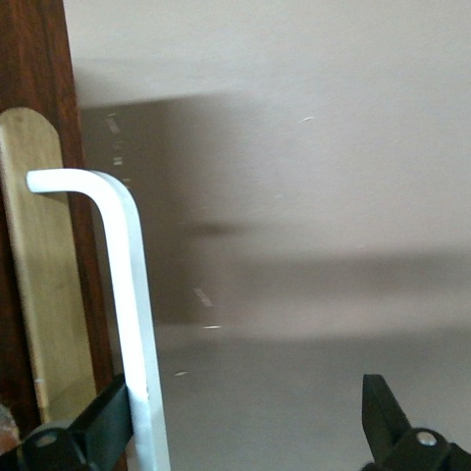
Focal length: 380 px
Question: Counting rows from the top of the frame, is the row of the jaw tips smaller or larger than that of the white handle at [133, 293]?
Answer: larger

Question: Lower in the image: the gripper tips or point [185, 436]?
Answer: point [185, 436]

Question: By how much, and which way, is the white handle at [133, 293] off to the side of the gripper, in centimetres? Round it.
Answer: 4 centimetres left

